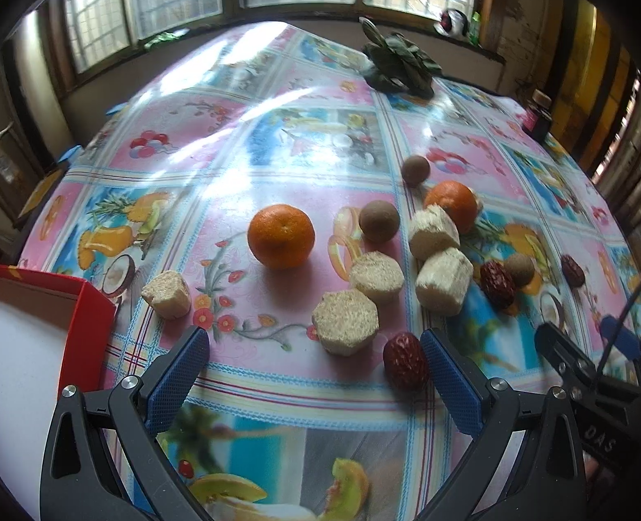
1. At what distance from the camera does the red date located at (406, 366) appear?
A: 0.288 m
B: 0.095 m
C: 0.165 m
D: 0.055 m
B
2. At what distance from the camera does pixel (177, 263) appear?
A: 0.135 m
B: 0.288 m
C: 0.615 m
A
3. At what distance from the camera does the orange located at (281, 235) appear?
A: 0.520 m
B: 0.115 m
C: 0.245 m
B
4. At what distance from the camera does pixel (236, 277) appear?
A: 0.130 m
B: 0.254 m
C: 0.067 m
A
